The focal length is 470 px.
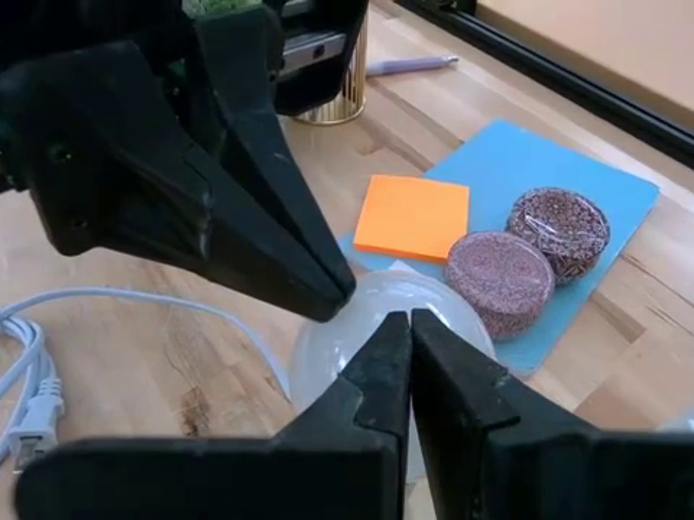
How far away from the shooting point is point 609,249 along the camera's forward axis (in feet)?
1.066

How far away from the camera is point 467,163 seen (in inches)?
15.18

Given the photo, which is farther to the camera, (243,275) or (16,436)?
(16,436)

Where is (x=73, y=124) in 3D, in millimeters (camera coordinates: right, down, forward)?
(-60, -30, 105)

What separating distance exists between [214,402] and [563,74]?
1.449 ft

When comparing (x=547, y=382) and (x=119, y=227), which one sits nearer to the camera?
(x=119, y=227)

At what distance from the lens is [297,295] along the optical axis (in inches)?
4.58

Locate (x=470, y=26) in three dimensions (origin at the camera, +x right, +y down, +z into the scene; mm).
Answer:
(140, -263, 522)

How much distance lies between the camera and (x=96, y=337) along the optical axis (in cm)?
29.0

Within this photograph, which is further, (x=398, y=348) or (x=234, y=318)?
(x=234, y=318)

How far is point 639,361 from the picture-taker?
0.915ft

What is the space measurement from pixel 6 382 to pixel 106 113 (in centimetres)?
21.3

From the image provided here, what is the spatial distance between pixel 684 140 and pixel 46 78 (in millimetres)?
467

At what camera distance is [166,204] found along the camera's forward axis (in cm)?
11.7

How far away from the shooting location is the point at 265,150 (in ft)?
0.408

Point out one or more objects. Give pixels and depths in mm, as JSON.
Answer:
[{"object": "orange sticky note", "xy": [412, 217], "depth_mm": 337}]

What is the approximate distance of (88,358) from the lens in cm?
28.1

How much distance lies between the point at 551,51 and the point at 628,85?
0.098m
